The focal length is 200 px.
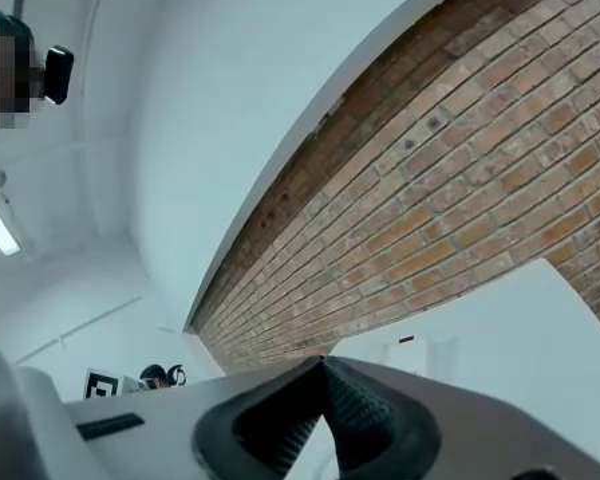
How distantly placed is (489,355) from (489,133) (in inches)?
19.36

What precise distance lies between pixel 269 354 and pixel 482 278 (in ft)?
4.21

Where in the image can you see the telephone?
(414, 351)

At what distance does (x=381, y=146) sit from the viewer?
1.667 feet

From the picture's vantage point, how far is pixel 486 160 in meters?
0.35

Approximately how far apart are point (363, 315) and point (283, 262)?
40.7cm

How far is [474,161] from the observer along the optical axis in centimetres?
36.8

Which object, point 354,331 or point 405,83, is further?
point 354,331

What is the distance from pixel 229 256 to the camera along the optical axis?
115.6 cm

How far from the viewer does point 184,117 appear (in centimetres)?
83.9

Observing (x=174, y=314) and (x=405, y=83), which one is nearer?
(x=405, y=83)

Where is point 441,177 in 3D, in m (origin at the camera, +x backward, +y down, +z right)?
(-0.431, -0.165, 0.354)

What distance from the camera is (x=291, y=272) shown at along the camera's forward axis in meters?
0.87

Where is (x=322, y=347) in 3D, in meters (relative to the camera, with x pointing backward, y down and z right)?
(-0.899, 0.523, 0.098)

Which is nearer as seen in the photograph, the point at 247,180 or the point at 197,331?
the point at 247,180

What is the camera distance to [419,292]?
0.54 meters

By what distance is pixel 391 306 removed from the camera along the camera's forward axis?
2.022ft

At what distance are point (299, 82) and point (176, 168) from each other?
85.1cm
